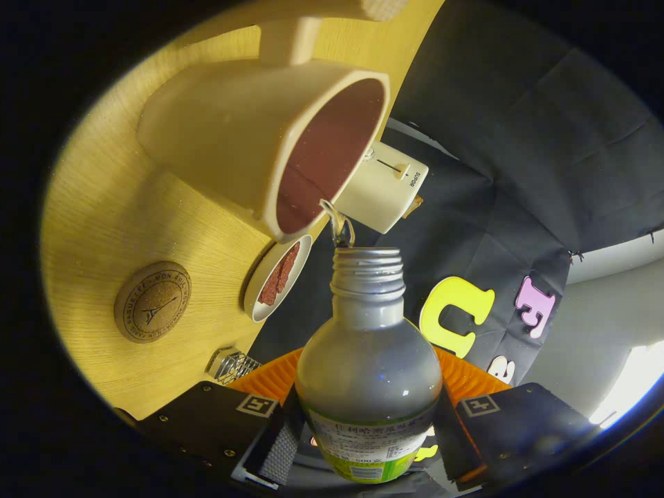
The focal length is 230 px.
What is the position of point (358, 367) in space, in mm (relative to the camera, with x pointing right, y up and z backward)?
(8, -50, -73)

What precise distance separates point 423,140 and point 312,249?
70.8cm

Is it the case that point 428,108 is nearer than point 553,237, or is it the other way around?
point 428,108

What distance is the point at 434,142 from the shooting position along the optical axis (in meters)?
0.80

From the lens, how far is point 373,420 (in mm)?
62

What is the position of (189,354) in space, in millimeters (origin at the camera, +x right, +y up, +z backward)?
(-205, -158, -232)

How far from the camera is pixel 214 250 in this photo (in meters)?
0.21

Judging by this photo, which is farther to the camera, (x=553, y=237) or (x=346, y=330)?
(x=553, y=237)

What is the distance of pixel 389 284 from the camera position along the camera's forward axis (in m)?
0.08

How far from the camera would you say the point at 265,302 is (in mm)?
419

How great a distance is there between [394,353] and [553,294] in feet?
4.43

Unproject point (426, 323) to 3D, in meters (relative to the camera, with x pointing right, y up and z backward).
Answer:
(0.316, -0.293, -0.687)

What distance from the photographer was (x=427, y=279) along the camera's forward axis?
2.347 feet

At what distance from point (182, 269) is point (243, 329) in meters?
0.34

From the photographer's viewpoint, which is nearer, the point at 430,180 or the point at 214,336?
the point at 214,336

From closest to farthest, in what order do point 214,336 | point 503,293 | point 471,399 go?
point 471,399 < point 214,336 < point 503,293

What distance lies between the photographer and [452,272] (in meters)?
0.73

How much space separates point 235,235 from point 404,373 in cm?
22.9

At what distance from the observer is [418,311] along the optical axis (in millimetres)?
695

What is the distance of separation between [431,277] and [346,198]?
0.47 metres

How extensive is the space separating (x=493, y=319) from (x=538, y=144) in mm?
814

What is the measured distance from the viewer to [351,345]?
80mm

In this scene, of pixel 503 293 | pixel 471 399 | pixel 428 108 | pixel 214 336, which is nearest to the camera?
pixel 471 399
